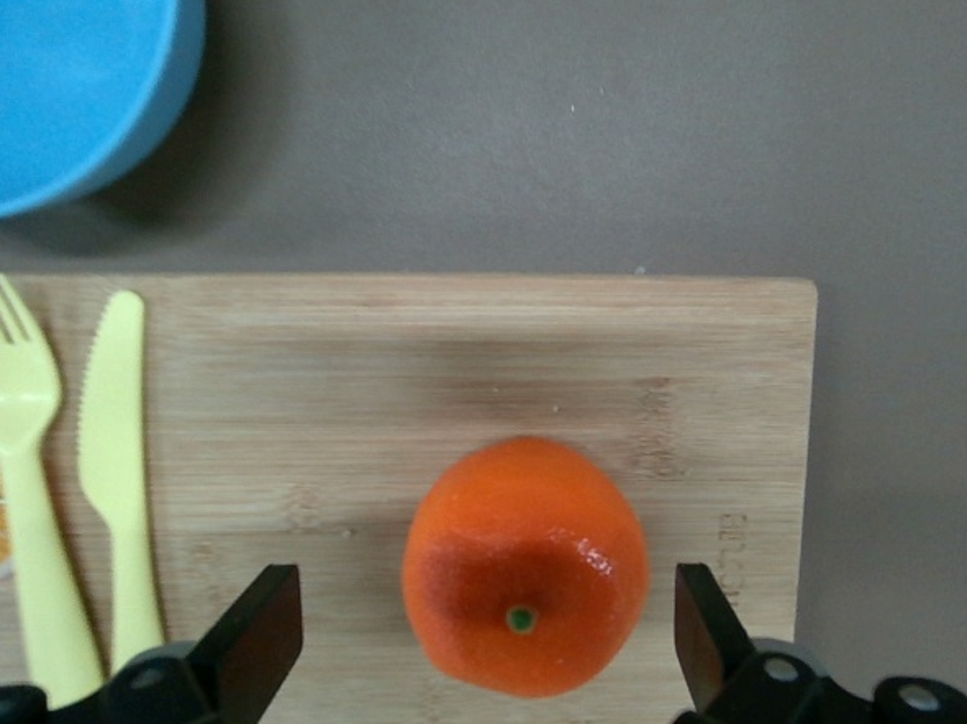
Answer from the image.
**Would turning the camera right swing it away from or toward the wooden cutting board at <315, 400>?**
away from

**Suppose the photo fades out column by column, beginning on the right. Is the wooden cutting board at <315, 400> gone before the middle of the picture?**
no

